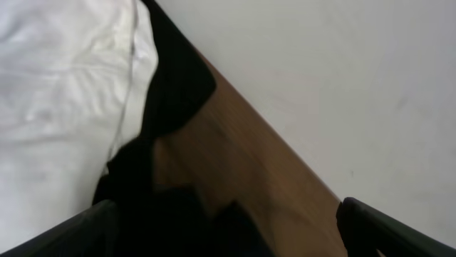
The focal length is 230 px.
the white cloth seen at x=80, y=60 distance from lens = 19 cm
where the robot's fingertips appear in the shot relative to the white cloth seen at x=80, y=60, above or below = below
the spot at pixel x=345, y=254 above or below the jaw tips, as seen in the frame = below
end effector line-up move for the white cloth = 12 cm to the left, 4 cm up
